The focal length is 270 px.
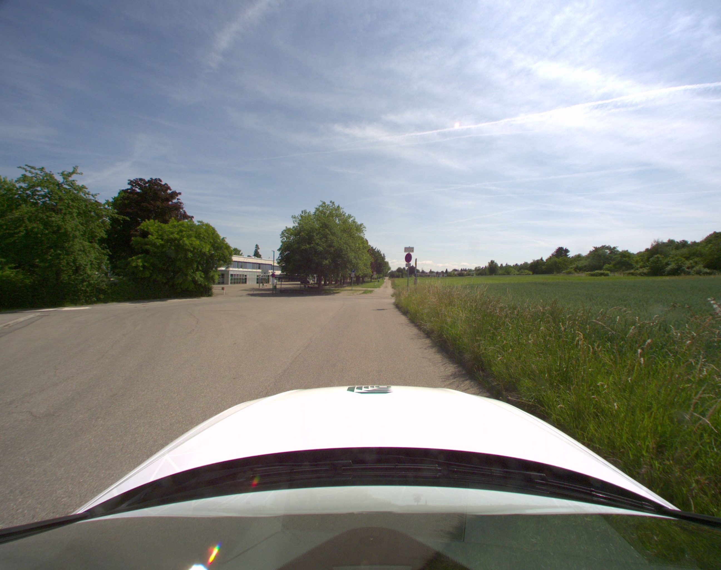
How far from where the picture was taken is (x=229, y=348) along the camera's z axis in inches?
263

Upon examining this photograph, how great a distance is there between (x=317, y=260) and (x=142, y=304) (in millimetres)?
18501

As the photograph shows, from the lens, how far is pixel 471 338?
455cm

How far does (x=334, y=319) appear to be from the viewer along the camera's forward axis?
11327 millimetres

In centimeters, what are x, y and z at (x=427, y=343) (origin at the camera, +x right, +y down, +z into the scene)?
(155, 147, 671)

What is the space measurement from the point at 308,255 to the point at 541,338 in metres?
38.4

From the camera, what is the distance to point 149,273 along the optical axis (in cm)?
2766

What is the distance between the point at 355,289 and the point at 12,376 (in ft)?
141

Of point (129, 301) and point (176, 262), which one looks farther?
point (176, 262)

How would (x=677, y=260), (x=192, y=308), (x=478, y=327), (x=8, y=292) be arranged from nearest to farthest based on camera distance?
(x=478, y=327) → (x=192, y=308) → (x=8, y=292) → (x=677, y=260)

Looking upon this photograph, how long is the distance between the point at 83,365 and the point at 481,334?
766 centimetres

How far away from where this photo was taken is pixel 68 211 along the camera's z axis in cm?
2295

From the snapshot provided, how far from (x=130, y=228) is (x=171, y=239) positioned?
13101 millimetres

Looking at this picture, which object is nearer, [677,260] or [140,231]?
[140,231]

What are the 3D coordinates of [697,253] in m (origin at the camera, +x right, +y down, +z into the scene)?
(73.24, -6.42, 59.57)

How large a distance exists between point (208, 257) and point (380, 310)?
30.2 m

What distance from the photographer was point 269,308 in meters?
17.9

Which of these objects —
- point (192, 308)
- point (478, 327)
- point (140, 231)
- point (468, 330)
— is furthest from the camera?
point (140, 231)

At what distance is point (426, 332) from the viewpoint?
7875mm

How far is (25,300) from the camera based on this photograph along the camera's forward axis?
22921mm

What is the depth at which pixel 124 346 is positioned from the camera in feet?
23.1

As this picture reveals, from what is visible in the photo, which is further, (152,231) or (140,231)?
(140,231)

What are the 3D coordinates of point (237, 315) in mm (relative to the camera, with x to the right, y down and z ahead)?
(-6389, 1599, 13522)
